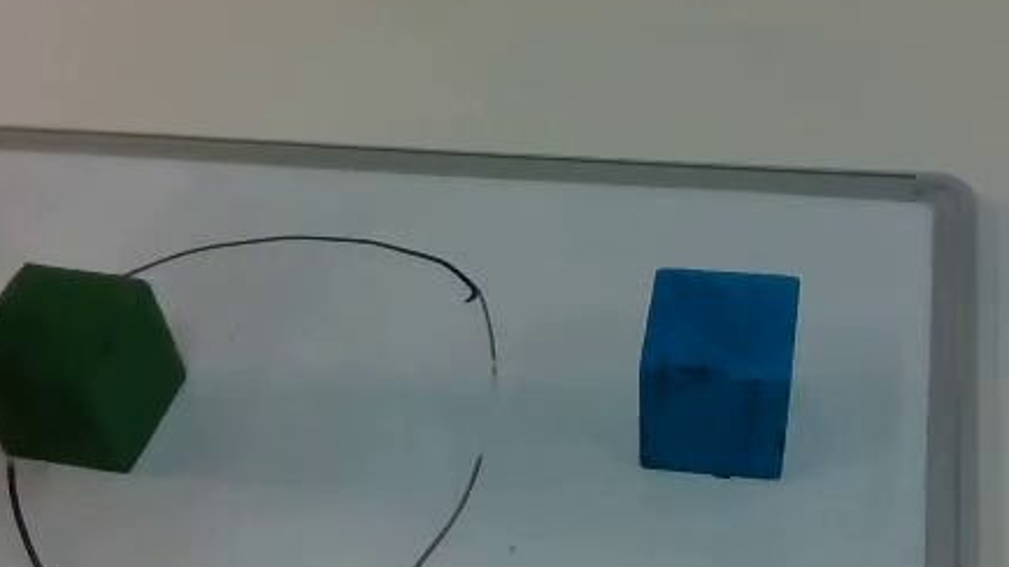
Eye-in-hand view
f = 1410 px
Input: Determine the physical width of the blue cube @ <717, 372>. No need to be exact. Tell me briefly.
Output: To fit around the blue cube @ <717, 372>, the fingers should spread 0.05 meters.
